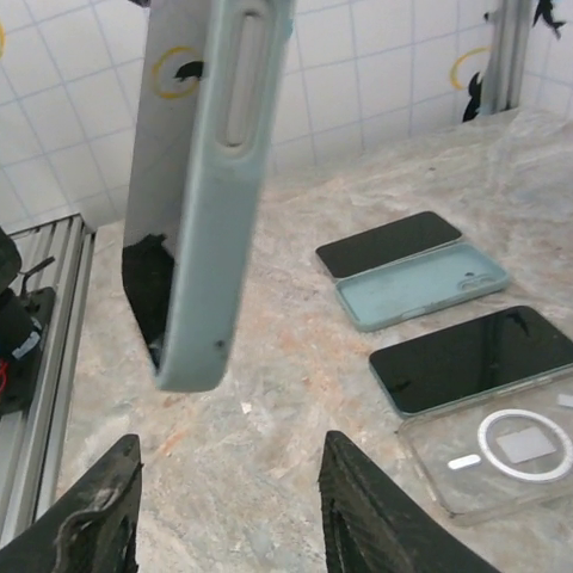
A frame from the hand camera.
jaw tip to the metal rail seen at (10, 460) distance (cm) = 38.5
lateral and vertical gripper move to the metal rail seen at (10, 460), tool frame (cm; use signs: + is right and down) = -19.2, 24.3
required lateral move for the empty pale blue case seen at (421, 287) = right
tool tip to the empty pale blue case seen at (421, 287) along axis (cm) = 33.5
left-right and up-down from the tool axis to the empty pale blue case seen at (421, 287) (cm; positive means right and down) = 18.5, 12.3
